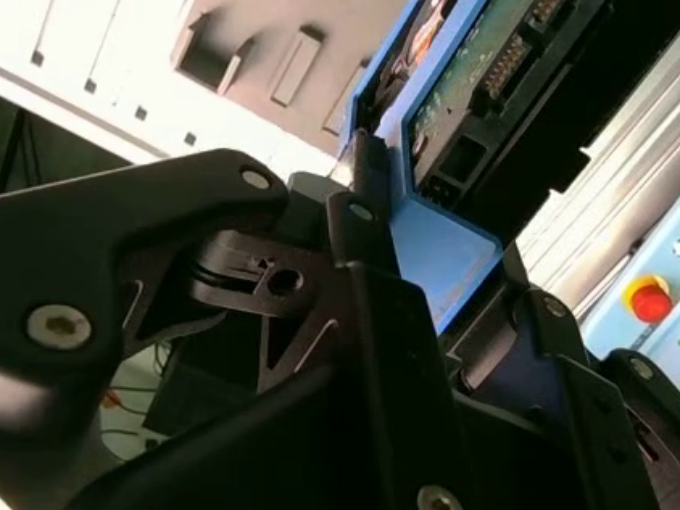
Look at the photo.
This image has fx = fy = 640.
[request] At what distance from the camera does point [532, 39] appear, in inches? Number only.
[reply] 4.7
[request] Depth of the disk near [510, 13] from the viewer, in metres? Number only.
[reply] 0.127
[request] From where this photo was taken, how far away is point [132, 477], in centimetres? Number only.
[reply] 6.2
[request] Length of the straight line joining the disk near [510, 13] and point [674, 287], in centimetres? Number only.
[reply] 43.5
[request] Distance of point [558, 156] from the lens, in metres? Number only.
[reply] 0.125
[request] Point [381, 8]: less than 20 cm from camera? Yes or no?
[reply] No.
